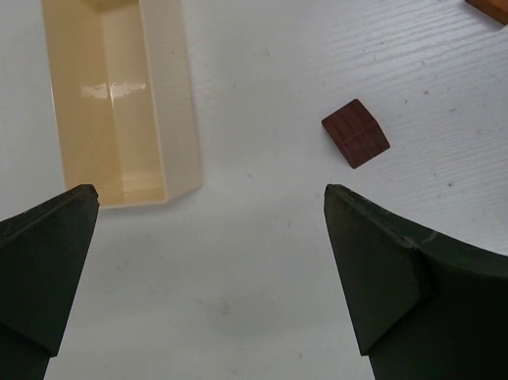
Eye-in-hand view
**Test: the dark brown cube at x=355, y=132 width greater than 64mm? Yes or no?**
no

